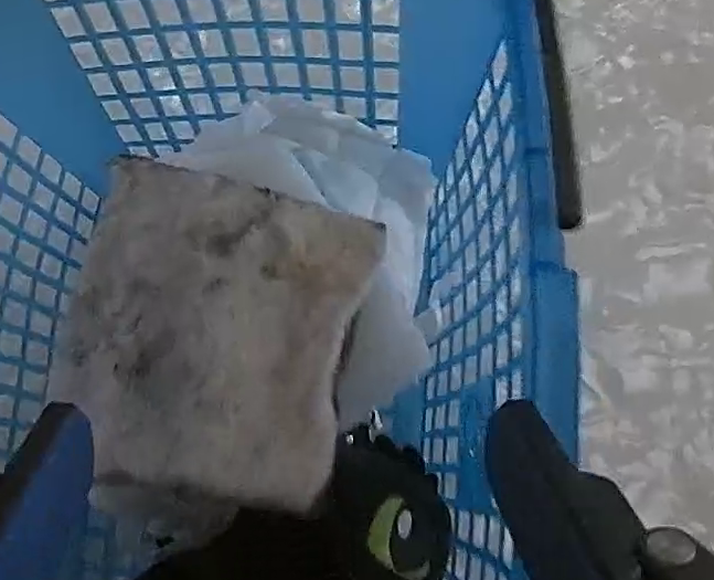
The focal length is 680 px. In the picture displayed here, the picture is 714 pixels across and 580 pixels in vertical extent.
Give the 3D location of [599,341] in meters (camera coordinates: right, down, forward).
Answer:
(0.081, 0.018, 0.216)

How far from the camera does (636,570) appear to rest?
7.4 cm

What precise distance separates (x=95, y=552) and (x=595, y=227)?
20.1cm

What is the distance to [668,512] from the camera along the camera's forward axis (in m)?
0.20

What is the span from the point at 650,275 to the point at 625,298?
1.4cm

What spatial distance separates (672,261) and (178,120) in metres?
0.18

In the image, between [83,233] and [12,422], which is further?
[83,233]

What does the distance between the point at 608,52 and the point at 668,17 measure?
40 mm

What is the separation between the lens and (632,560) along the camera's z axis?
75 mm

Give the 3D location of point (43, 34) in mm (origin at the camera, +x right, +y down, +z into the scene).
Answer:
(-92, -75, 174)

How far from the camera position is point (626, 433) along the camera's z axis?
0.679 ft

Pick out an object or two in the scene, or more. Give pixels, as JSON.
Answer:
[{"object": "white crumpled cloth", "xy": [354, 168]}, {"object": "grey fuzzy square cloth", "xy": [211, 334]}]

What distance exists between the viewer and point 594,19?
0.26 meters

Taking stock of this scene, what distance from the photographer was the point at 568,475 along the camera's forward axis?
0.302 ft

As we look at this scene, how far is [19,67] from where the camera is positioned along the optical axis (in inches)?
6.72

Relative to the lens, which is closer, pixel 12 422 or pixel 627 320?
pixel 12 422

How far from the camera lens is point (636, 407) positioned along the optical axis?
20.9cm
